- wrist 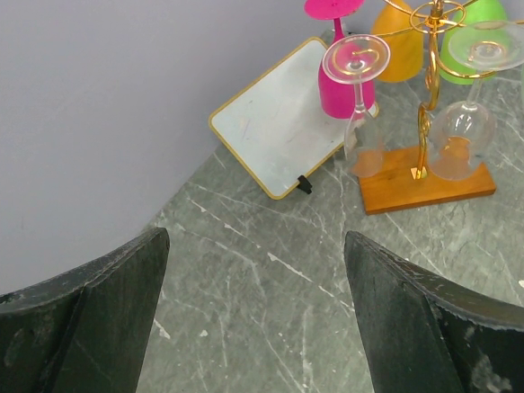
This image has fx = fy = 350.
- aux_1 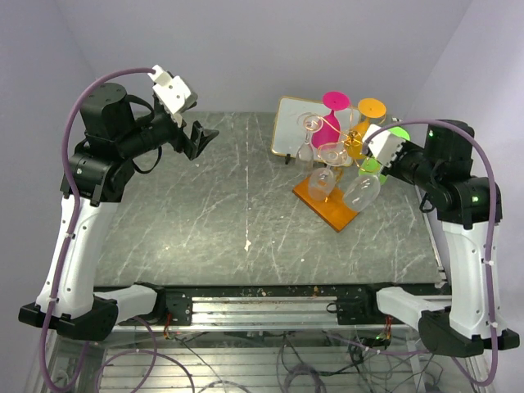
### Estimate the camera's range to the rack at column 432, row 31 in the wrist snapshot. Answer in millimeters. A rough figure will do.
About 397 millimeters.

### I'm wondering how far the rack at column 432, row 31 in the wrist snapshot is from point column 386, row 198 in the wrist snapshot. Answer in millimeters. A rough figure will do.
About 297 millimeters.

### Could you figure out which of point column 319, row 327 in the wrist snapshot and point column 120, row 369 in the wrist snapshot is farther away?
Point column 319, row 327 in the wrist snapshot.

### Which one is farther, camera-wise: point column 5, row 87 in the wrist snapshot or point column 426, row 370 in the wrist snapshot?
Point column 5, row 87 in the wrist snapshot.

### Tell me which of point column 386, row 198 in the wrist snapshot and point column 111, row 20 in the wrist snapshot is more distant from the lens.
Point column 386, row 198 in the wrist snapshot.

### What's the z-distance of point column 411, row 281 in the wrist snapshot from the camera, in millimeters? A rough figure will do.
About 93 millimeters.

